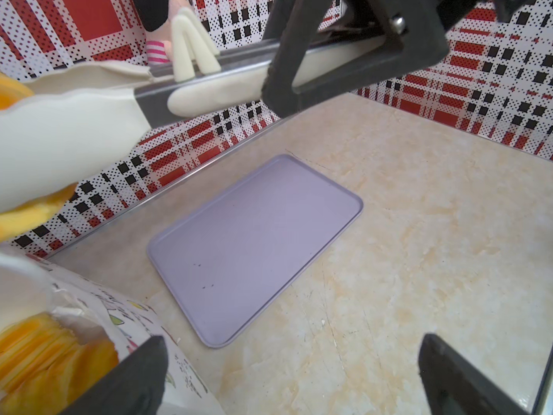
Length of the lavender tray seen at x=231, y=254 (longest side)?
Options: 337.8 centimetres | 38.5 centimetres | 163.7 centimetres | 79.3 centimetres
38.5 centimetres
